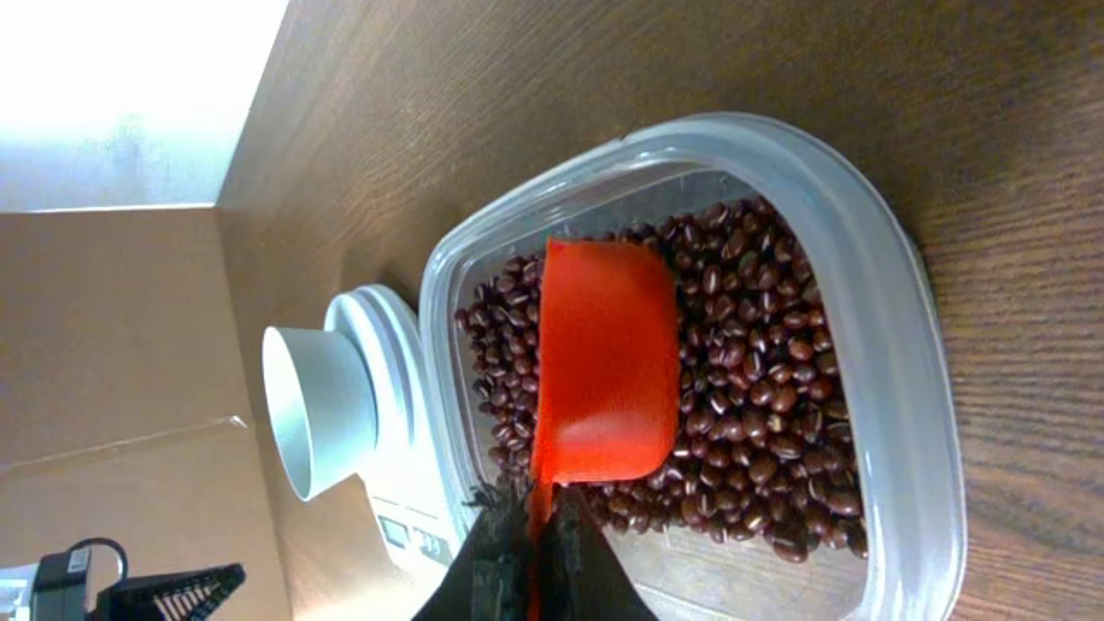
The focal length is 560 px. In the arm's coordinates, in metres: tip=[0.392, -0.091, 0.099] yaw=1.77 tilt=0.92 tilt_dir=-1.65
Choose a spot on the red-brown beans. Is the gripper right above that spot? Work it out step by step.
Red-brown beans: pixel (758, 397)
Going straight down, the gripper lands at: (787, 408)
Gap right in the image ≈ -0.007 m
Gap up in the image ≈ 0.002 m
Image right, in the arm's axes = (cos(yaw), sin(yaw)) = (cos(1.77), sin(1.77)) = (-0.198, 0.980)
Image up, in the arm's axes = (-sin(yaw), cos(yaw)) = (-0.980, -0.198)
Move = gap right * image right + gap up * image up = -0.007 * (-0.198, 0.980) + 0.002 * (-0.980, -0.198) = (-0.001, -0.007) m
Goal = tip + move = (0.392, -0.091) + (-0.001, -0.007) = (0.391, -0.098) m
Length of the move = sqrt((-0.001)^2 + (-0.007)^2) = 0.007 m
Lined up (within 0.02 m)? 0.007 < 0.02, so yes
